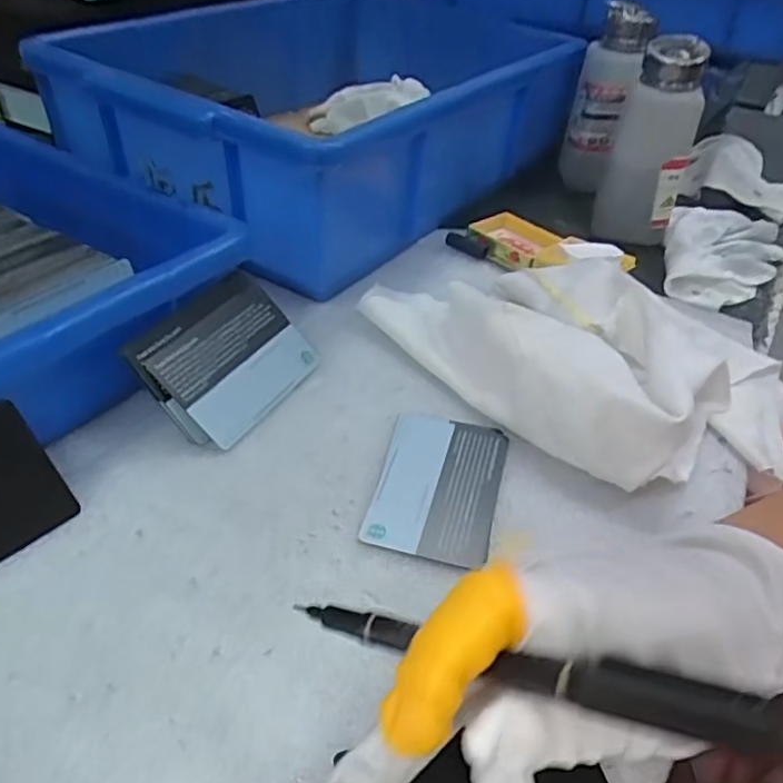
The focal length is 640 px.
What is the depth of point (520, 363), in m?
0.332
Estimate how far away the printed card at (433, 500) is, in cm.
29.7
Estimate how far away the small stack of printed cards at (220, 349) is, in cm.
32.0
